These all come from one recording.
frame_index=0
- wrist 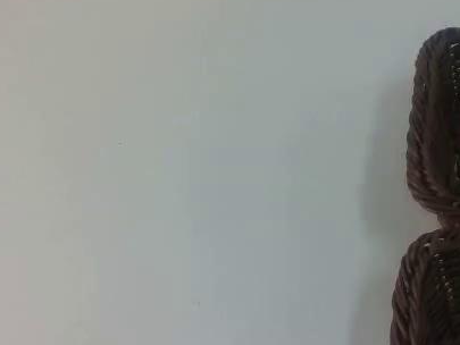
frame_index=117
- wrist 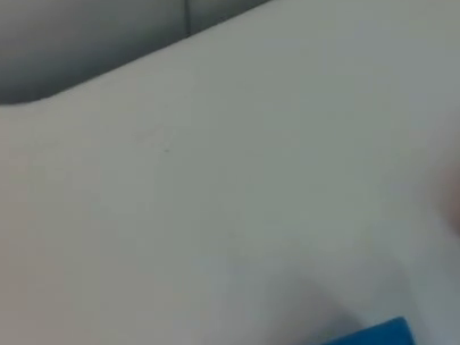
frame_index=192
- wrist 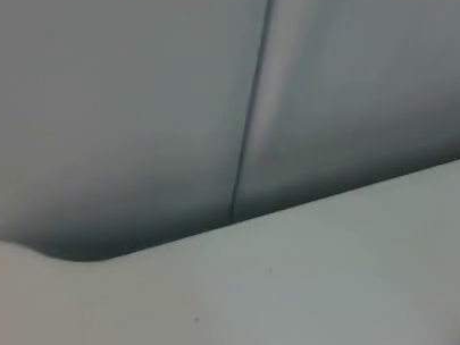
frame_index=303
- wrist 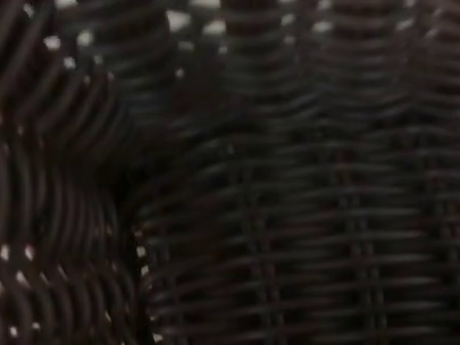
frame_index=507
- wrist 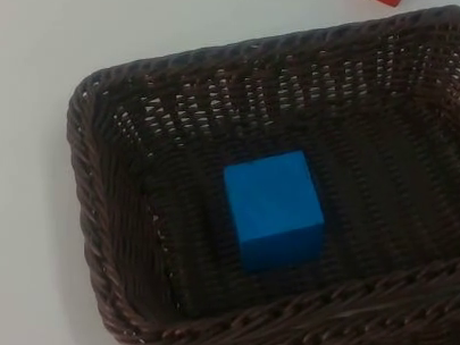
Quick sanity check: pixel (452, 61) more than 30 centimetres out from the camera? yes
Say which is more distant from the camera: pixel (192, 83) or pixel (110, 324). pixel (192, 83)
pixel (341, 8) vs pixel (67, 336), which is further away pixel (341, 8)
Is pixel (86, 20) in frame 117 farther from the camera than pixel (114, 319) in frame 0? no
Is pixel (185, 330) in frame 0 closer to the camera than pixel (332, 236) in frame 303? no
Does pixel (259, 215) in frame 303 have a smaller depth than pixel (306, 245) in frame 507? yes
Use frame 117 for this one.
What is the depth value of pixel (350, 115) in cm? 30.1
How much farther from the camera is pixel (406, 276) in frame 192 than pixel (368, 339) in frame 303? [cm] 19.4
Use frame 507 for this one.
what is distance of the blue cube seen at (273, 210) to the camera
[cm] 39.3
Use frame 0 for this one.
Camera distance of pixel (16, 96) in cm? 62.1
